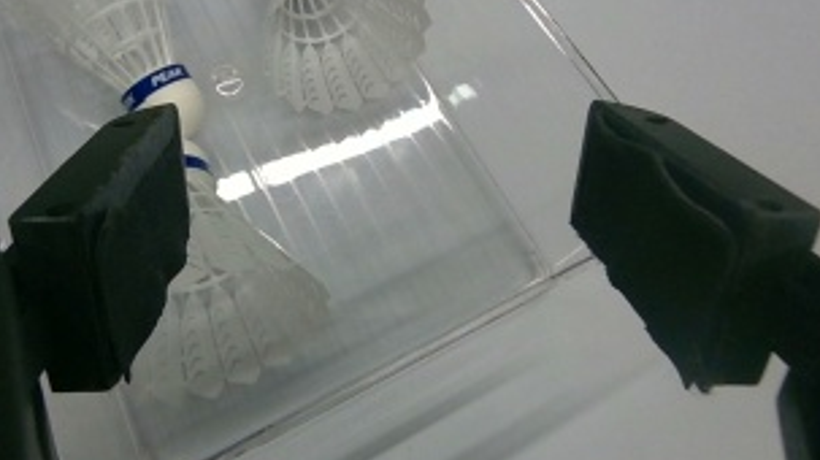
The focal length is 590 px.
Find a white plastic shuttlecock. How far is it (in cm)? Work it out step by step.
Position in the image: (347, 17)
Opposite edges: (269, 20), (428, 20)
Span in pixels = 428 - 269 = 159 px
Actual span ≈ 6.6 cm
Distance from the camera = focal length * actual span / span in pixels = 590 * 6.6 / 159 = 24.5 cm
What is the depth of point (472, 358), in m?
0.201
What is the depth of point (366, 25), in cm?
24.2
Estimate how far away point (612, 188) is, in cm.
9.4
